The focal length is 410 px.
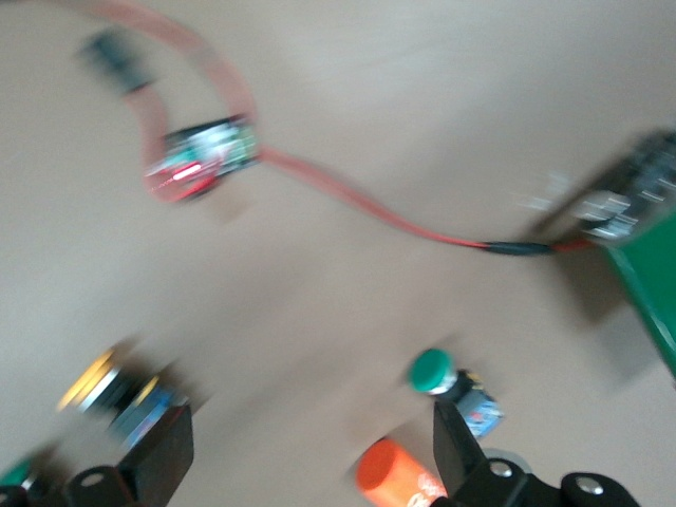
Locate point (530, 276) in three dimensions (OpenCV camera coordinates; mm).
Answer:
(157, 15, 339)

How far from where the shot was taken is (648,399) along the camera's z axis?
1.249ft

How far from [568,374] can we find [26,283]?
17.42 inches

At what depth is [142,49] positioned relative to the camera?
0.269 metres

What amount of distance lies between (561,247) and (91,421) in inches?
15.71

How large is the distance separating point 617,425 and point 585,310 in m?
0.126

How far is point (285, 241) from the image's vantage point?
1.007ft

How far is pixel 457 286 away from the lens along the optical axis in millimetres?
333

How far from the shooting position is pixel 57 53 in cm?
26.3

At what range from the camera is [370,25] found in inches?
11.19

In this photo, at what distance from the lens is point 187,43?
0.891 ft

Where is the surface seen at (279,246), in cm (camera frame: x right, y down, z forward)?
(-4.6, -0.9, 30.7)

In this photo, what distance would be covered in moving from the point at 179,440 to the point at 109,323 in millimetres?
203

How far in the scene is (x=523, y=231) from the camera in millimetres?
330

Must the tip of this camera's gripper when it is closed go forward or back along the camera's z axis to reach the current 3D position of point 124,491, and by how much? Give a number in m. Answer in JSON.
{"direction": "back", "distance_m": 0.066}

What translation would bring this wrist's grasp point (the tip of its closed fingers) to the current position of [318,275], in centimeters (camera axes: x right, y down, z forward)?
(-0.7, -4.9, 15.1)

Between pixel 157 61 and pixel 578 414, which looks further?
pixel 578 414

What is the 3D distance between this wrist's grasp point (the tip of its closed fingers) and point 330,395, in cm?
18.1

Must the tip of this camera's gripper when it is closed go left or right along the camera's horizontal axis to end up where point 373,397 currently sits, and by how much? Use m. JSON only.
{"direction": "right", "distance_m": 0.037}

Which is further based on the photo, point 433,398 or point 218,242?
point 433,398

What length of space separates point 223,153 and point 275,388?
0.609 feet

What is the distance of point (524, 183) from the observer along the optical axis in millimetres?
322

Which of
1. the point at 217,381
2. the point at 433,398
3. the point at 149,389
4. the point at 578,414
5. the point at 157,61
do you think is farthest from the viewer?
the point at 578,414

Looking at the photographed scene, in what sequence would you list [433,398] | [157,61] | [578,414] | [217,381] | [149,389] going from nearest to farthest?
[157,61] < [149,389] < [217,381] < [433,398] < [578,414]

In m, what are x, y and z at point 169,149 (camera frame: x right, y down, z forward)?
(-0.118, -0.075, 0.281)

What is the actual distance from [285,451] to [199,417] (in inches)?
3.05
